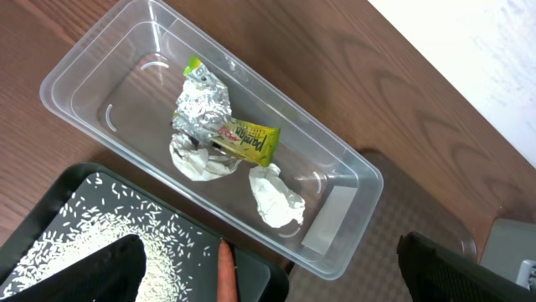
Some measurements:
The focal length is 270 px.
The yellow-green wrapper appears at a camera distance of 322 mm.
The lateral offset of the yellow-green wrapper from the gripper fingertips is 23 mm left.
